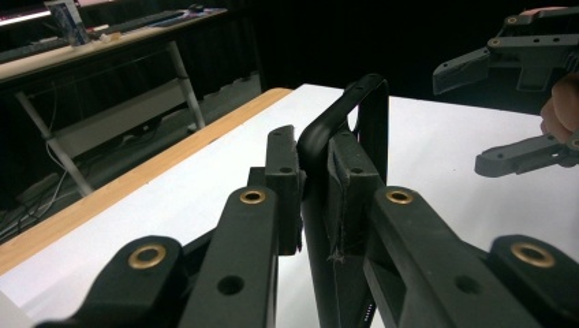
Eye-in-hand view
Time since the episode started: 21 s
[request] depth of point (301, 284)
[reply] 27.3 centimeters
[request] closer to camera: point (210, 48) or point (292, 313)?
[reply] point (292, 313)
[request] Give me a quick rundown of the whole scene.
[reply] A dark gripper in the foreground is pinching a thin black item over a white-topped table with a wooden edge. A second gripper with a hand at it comes in from the right. Behind, there's a desk with some items on it and a dark backdrop.
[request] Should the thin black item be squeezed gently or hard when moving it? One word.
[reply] Gently
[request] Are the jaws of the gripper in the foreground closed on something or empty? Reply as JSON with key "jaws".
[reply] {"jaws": "closed on something"}
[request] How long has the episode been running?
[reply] The episode has been running for 21 s.
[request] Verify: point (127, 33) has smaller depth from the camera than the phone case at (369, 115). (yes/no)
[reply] no
